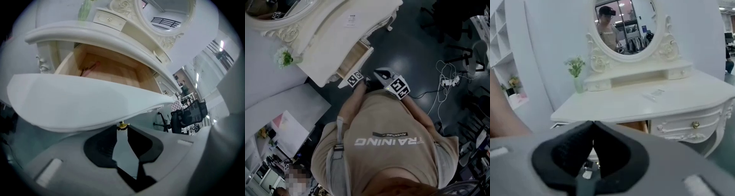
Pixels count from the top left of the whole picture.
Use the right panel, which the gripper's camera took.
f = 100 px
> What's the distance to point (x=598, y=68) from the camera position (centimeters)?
71.8 cm from the camera.
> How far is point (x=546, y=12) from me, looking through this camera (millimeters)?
It's 526 mm away.
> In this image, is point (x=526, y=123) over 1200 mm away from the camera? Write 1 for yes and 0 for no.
0
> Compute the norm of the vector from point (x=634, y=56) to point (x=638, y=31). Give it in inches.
Around 7.6 in.
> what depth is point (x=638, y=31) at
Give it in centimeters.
It's roughly 60.0 cm from the lens.
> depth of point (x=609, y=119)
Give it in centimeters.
40.9 cm.
